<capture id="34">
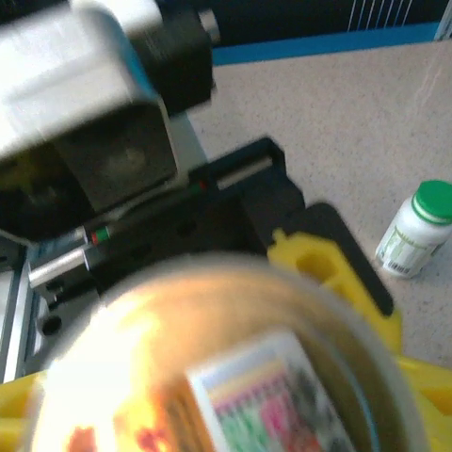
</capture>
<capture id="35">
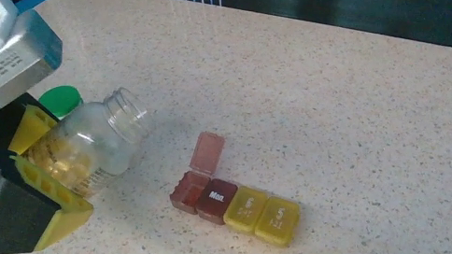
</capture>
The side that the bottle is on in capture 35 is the left.
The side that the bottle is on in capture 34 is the right.
